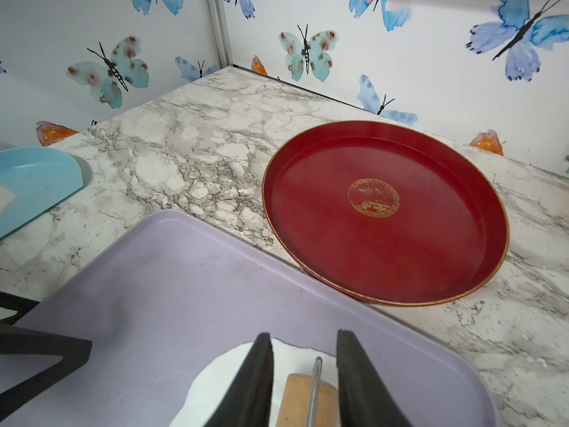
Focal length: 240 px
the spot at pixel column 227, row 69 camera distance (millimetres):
629
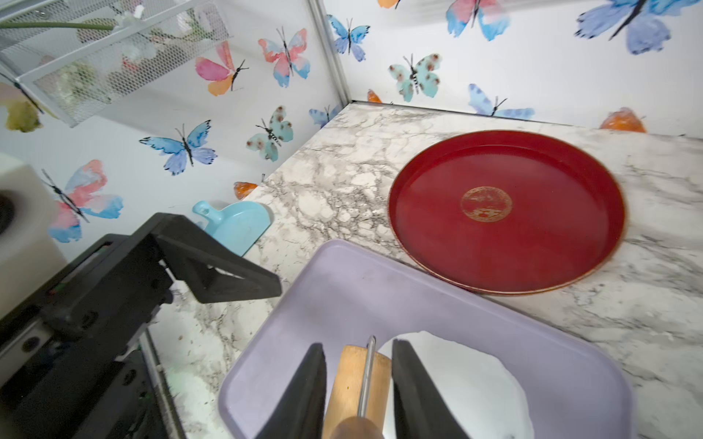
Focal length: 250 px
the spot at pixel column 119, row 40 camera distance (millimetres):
316
